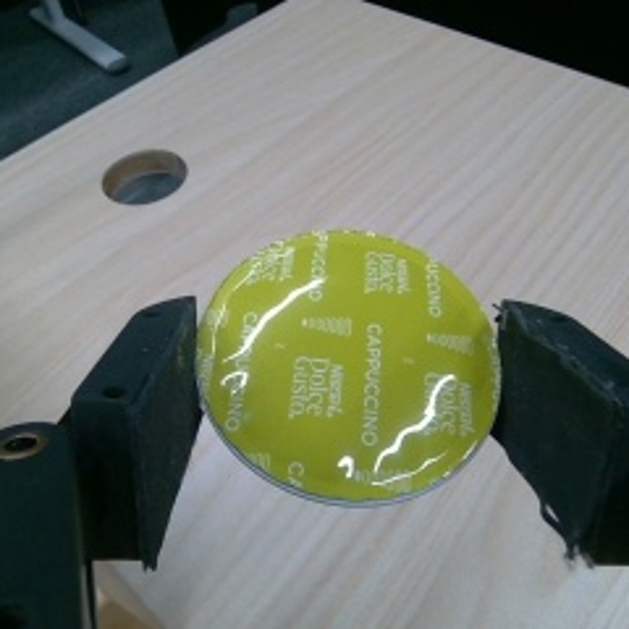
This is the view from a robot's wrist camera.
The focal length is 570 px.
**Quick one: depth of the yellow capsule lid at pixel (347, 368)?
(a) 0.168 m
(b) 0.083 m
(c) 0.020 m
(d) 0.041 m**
b

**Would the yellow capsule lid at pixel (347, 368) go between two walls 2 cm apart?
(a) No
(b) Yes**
a

